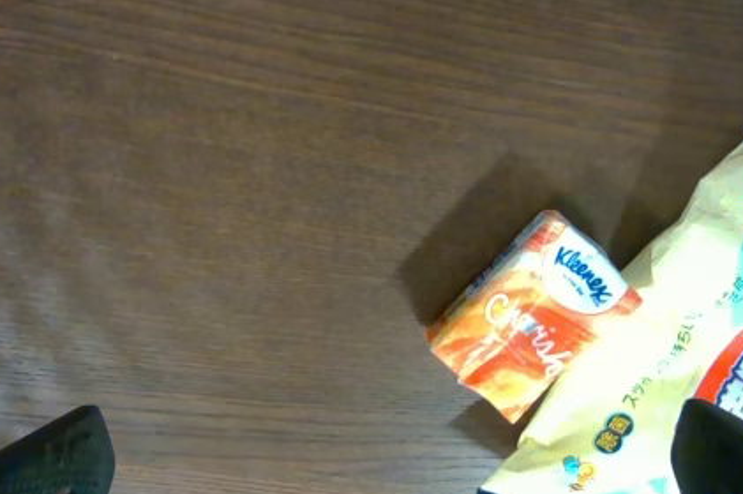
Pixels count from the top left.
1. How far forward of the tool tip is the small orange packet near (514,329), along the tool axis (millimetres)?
The small orange packet near (514,329) is 116mm ahead.
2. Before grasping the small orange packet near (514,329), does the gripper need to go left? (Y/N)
N
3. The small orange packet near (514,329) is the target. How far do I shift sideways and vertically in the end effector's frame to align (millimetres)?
The gripper should go 47mm to the right and 62mm down.
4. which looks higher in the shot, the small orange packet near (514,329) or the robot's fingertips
In the shot, the small orange packet near (514,329) appears higher than the robot's fingertips.
